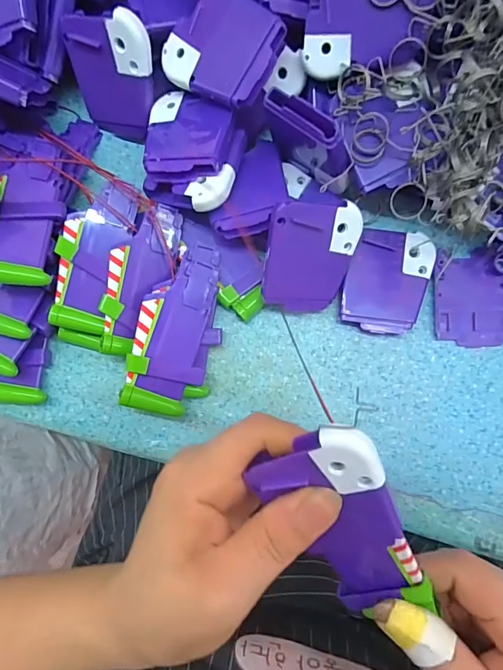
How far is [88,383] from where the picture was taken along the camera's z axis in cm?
26.7

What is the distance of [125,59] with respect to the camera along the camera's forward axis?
24.1 cm

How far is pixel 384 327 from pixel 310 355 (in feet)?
0.156

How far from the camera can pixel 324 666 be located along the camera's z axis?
24.3 cm

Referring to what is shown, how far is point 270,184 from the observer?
0.810 ft

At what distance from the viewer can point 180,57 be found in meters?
0.243

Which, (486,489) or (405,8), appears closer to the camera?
(405,8)

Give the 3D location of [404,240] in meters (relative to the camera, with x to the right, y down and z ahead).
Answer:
(0.091, -0.056, 0.258)

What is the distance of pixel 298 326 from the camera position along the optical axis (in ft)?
0.876

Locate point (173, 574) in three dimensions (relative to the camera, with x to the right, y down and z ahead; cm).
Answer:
(-2.9, 9.0, 15.4)

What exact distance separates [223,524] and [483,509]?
0.174 metres

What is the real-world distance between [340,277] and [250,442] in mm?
129

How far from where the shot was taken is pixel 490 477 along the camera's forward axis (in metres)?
0.250

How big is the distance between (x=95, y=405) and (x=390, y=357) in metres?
0.187

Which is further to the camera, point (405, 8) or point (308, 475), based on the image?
point (405, 8)

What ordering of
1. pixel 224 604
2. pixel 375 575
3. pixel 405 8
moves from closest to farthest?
pixel 224 604 → pixel 375 575 → pixel 405 8

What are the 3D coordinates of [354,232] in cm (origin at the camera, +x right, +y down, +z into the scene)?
(5.8, -5.7, 24.4)

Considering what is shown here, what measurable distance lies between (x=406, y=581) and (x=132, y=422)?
0.173 m

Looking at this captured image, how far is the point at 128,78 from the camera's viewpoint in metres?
0.251

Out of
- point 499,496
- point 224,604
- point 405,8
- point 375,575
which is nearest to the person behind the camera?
point 224,604

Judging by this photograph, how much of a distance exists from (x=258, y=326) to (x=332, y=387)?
60mm

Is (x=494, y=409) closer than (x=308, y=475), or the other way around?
(x=308, y=475)

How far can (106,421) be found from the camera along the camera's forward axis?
264 mm
